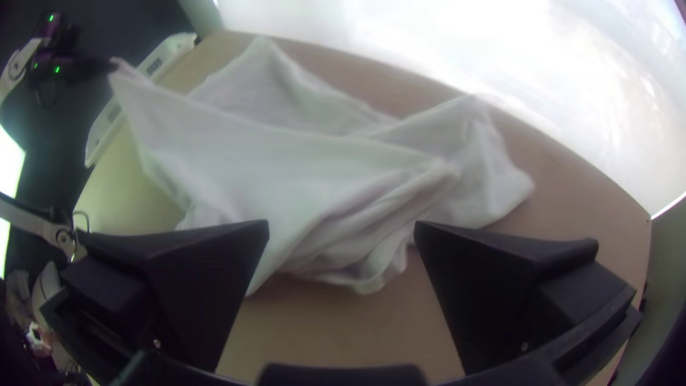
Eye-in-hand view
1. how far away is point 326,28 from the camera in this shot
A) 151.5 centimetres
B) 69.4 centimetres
B
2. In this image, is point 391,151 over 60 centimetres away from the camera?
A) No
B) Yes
A
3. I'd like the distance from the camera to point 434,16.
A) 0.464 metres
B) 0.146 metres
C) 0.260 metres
A
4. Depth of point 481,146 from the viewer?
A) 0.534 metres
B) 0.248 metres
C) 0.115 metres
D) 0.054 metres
B
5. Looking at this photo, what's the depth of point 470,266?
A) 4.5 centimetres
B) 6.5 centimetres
B
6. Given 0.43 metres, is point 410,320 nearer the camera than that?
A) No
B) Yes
B
